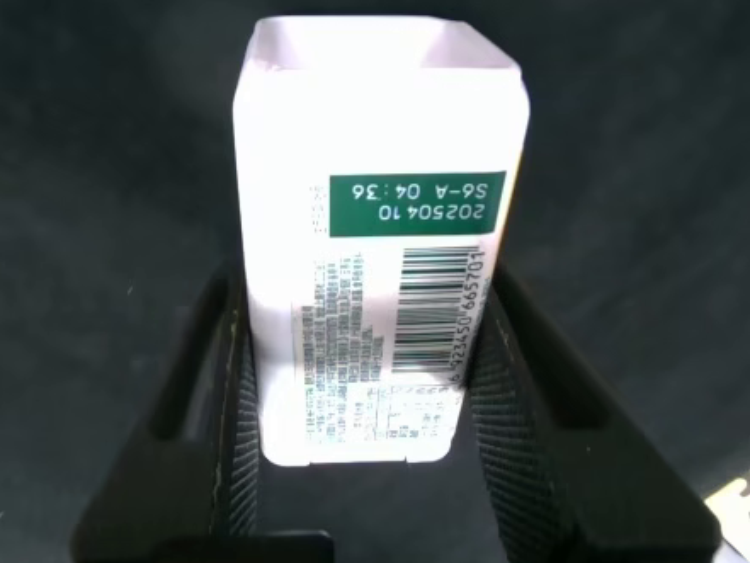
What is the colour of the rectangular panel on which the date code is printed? Dark green
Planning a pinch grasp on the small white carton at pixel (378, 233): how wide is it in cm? 4.1 centimetres
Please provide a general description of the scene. A white package with a green panel, a barcode and small printed text is held upside down between two dark gripper fingers. The background is a plain, dark surface. A small part of a pale object is visible at the lower right edge.
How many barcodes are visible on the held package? There is one barcode visible on the package.
